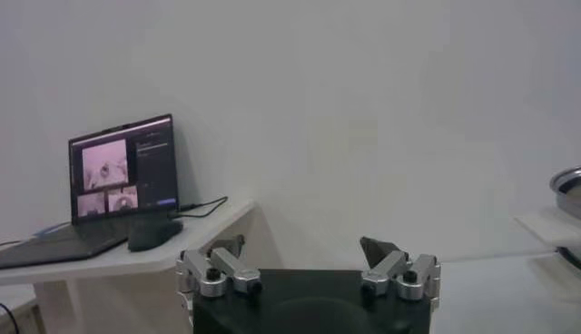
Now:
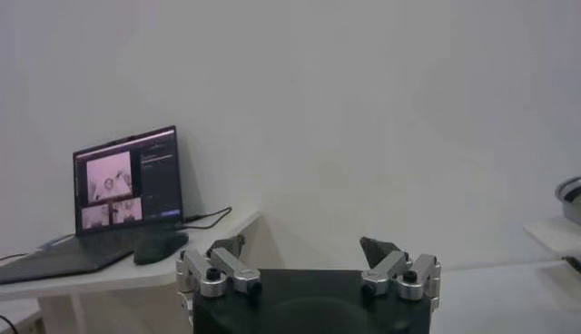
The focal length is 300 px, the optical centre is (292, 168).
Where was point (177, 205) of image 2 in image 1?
[173, 194]
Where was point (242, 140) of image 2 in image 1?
[239, 129]
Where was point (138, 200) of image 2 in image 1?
[133, 188]
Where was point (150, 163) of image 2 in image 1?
[146, 152]
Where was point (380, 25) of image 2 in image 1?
[380, 14]
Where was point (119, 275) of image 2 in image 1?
[113, 261]
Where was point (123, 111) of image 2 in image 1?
[119, 98]
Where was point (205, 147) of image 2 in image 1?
[202, 136]
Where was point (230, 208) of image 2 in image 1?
[226, 197]
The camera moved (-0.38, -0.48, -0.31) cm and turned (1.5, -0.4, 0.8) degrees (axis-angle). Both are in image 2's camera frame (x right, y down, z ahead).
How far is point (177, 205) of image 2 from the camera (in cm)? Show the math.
Same point in image 1: (173, 194)
Lens distortion: small
Without the rotation = (173, 194) rotated by (-1.5, 0.4, -0.8) degrees = (176, 203)
Disparity in y = 203 - 205 = -2 px, too small to triangulate
Depth ≈ 76.2 cm
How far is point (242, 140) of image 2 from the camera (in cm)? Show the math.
Same point in image 1: (239, 129)
Lens distortion: small
Without the rotation = (239, 129) rotated by (-1.5, 0.4, -0.8) degrees = (241, 138)
Disparity in y = 138 - 140 = -2 px, too small to triangulate
Depth ≈ 76.2 cm
